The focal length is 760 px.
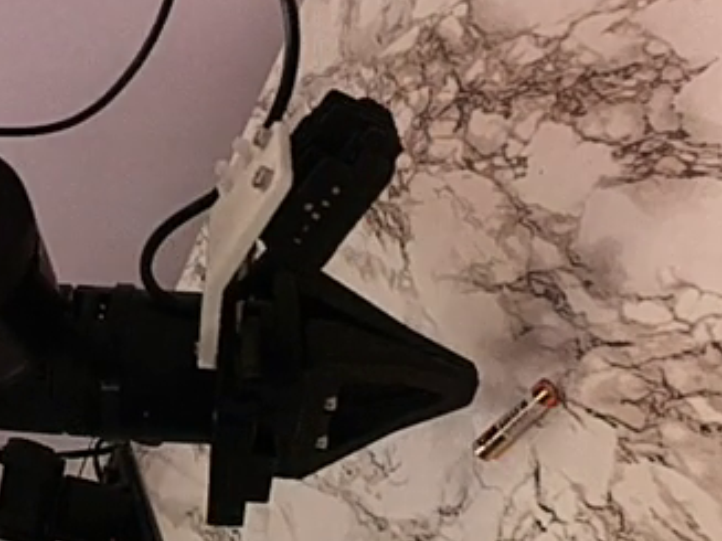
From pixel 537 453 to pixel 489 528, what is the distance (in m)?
0.038

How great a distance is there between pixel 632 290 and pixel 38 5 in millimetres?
633

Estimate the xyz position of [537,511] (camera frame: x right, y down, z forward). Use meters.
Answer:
(0.070, 0.091, 0.279)

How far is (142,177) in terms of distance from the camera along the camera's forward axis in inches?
29.62

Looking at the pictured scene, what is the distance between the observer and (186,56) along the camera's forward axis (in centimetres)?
74.0

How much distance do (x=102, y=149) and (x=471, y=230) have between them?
48.1 centimetres

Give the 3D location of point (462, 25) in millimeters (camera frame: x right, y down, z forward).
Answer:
(64, -151, 452)

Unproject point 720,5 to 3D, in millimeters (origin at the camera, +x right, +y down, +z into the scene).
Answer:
(151, -112, 284)

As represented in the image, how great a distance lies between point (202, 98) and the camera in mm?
754

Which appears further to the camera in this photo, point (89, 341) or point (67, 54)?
point (67, 54)

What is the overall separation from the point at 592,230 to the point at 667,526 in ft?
0.417

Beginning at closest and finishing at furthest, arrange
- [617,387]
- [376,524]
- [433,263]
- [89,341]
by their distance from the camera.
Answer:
1. [89,341]
2. [617,387]
3. [376,524]
4. [433,263]

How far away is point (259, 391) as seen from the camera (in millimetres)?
233

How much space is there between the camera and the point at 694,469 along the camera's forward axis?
0.756 feet

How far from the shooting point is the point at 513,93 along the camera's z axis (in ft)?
1.271

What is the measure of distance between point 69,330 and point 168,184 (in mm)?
542

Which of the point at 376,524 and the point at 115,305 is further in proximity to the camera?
the point at 376,524

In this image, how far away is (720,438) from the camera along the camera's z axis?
0.227m

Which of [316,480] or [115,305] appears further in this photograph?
[316,480]

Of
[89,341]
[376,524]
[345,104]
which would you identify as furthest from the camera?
[376,524]

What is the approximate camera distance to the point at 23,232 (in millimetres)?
185

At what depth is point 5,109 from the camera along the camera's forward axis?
685 millimetres

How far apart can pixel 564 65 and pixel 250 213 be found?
21.0cm
